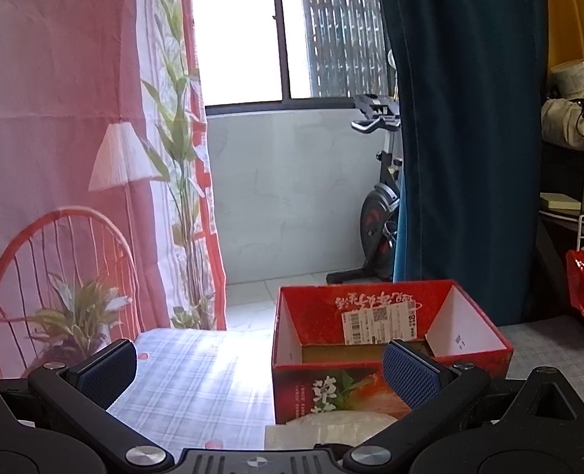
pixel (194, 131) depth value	1039 mm
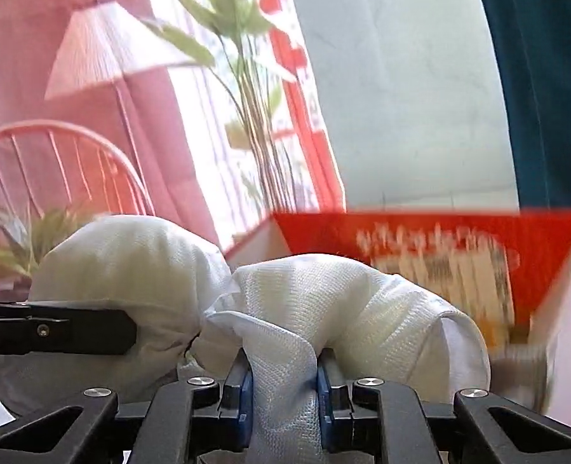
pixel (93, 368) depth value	166 mm
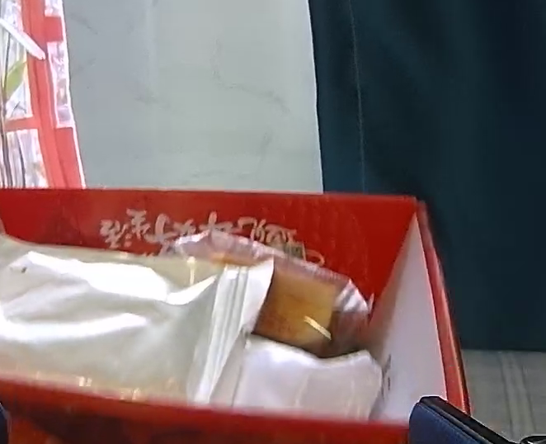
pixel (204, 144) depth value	2046 mm
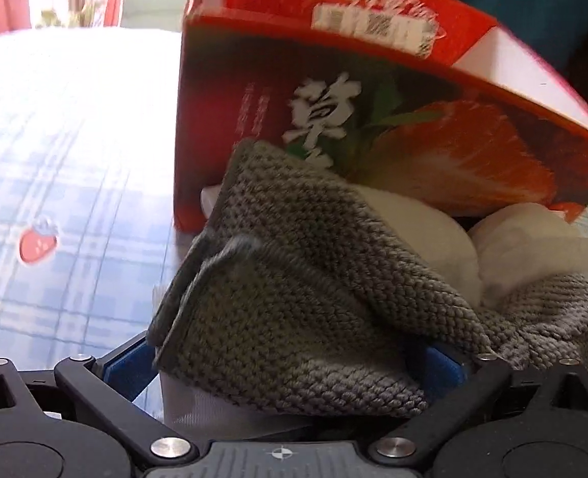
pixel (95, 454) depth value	52 mm
